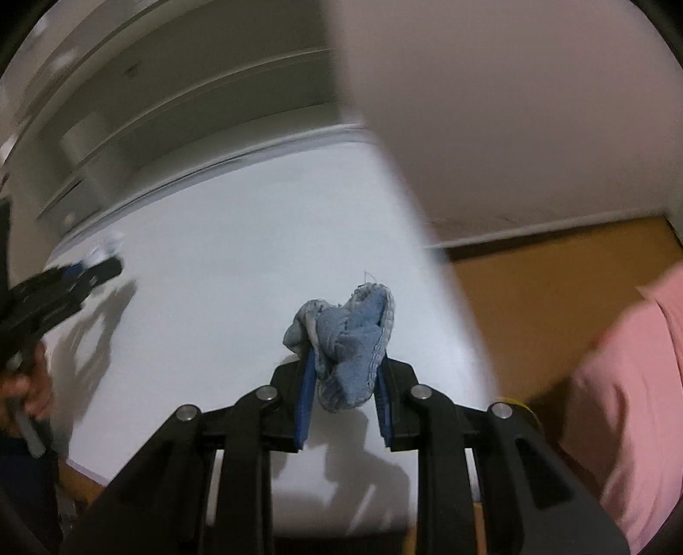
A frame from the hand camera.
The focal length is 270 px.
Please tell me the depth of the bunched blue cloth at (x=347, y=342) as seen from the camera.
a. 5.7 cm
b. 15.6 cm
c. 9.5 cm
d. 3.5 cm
c
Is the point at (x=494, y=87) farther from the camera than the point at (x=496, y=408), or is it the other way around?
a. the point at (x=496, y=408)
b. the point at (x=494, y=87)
b
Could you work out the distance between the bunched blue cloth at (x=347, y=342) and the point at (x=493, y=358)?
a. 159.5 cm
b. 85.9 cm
b
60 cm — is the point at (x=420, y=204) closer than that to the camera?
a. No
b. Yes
a
